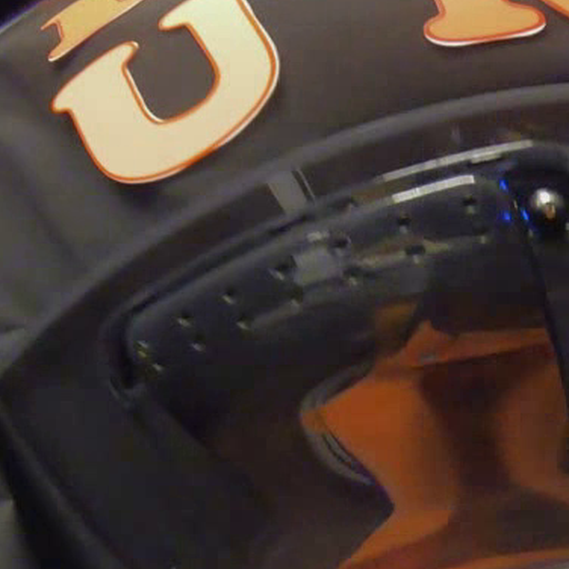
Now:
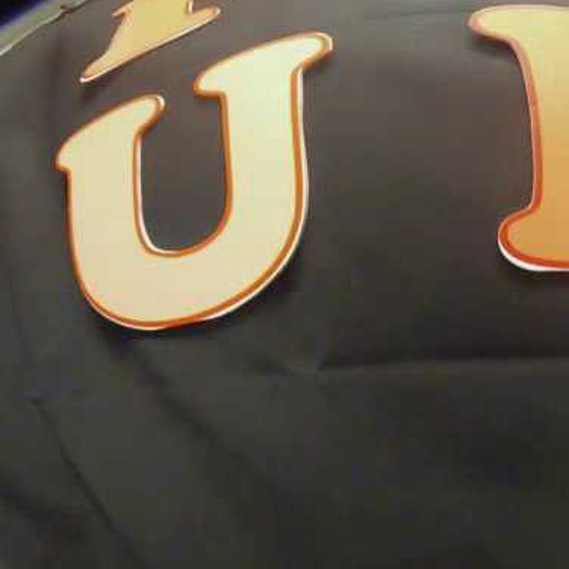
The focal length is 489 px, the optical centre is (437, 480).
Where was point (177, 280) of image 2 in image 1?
[187, 133]
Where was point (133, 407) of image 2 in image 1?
[171, 239]
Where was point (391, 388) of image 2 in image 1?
[382, 143]
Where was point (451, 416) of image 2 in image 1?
[438, 150]
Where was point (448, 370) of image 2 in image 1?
[422, 119]
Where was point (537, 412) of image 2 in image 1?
[505, 132]
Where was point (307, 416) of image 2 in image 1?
[322, 184]
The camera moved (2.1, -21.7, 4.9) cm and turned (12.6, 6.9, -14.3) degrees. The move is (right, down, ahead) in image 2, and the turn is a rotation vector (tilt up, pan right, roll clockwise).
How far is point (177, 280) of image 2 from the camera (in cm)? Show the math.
In image 1: (187, 133)
Lens distortion: too large to triangulate
Depth ≈ 35.6 cm
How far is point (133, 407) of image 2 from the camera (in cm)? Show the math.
In image 1: (171, 239)
Lens distortion: too large to triangulate
Depth ≈ 43.0 cm
